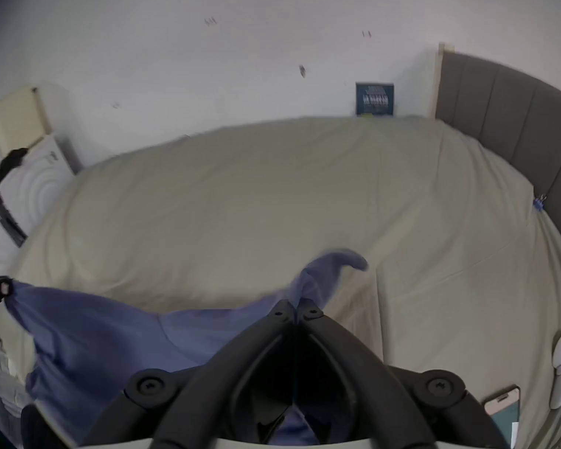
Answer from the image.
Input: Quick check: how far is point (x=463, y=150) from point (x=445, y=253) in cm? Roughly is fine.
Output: 39 cm.
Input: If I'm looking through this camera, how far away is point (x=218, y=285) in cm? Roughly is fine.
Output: 30 cm.
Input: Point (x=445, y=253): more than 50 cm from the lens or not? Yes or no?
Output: No.
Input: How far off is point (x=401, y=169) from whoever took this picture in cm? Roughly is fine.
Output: 41 cm.
